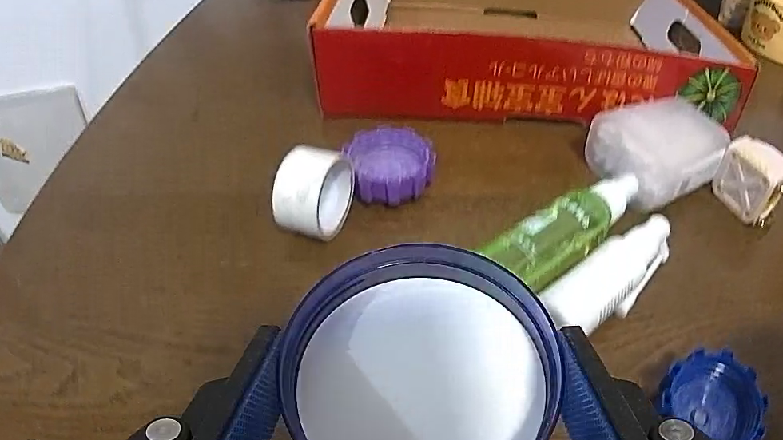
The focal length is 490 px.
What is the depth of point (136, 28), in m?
0.66
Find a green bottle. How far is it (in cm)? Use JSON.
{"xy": [552, 240], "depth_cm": 21.9}
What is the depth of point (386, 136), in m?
0.29
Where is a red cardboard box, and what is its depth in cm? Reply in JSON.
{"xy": [428, 38], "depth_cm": 29.5}
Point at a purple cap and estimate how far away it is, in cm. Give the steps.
Pixel: (392, 161)
Opposite edges: (355, 176), (433, 150)
Apparent span = √((433 − 355)² + (176 − 150)²) = 82 px
Actual span ≈ 4.8 cm
Distance = focal length × actual span / apparent span = 490 × 4.8 / 82 = 28.7 cm
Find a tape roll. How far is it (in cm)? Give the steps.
Pixel: (312, 190)
Opposite edges: (302, 233), (323, 149)
Apparent span = √((323 − 302)² + (233 − 149)²) = 87 px
Actual span ≈ 4.3 cm
Distance = focal length × actual span / apparent span = 490 × 4.3 / 87 = 24.2 cm
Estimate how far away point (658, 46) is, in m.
0.43
